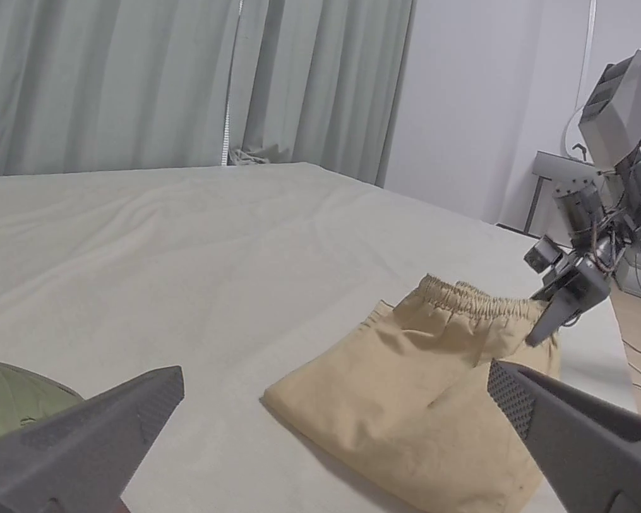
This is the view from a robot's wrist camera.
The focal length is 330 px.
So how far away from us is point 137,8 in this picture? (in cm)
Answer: 81.3 cm
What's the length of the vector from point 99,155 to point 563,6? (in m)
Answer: 3.217 m
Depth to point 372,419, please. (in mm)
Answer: 280 mm
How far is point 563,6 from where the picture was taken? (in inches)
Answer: 67.7 in
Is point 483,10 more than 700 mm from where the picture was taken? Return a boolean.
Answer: true
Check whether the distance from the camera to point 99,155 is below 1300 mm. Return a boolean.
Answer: true
